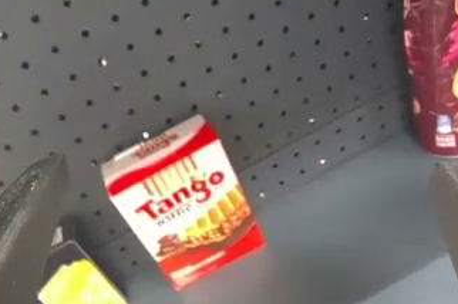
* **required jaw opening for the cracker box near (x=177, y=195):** 0.096 meters
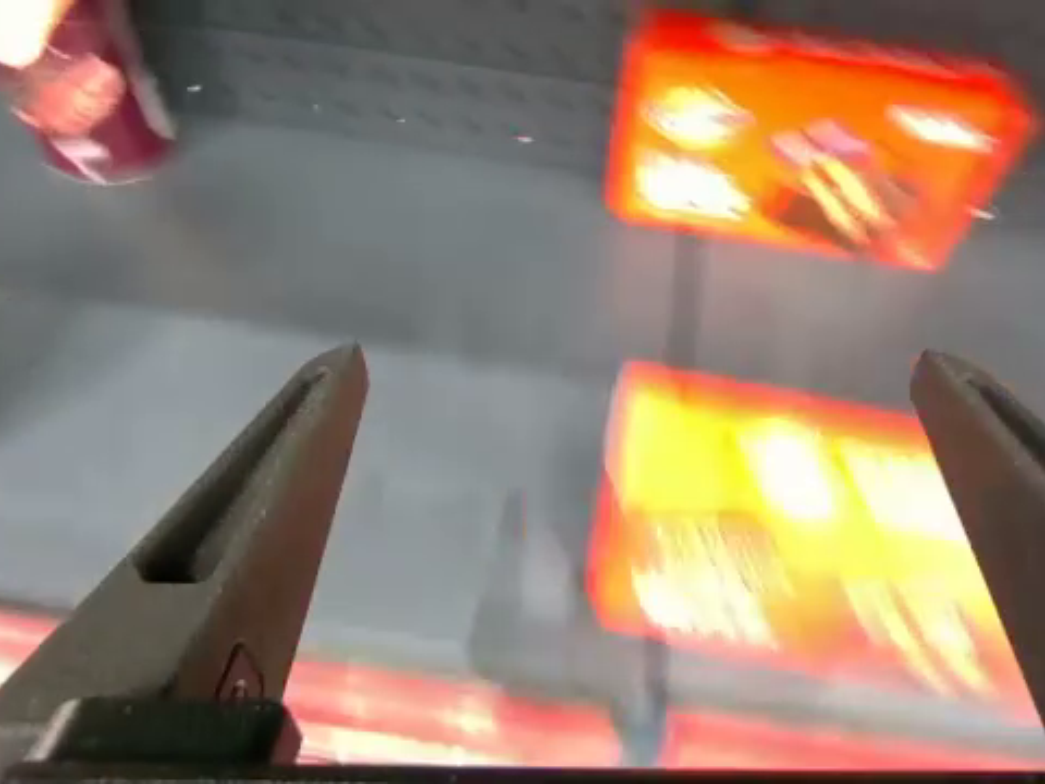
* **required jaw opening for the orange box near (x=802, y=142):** 0.109 meters
